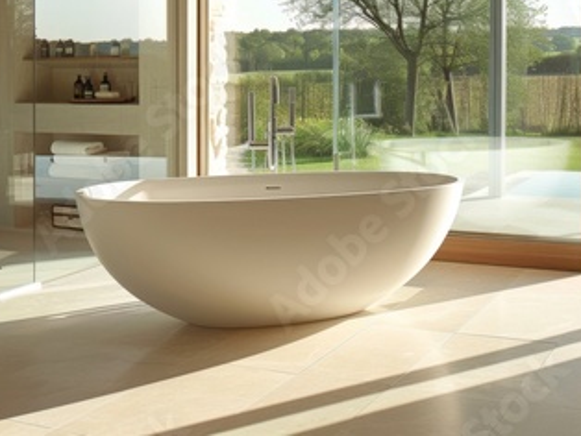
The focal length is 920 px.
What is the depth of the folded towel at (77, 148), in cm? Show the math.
Edges: (50, 147), (105, 149)
Actual span ≈ 29.7 cm
Span in pixels = √((105 - 50)² + (149 - 147)²) = 55 px
Depth = focal length × actual span / span in pixels = 920 × 29.7 / 55 = 496.8 cm
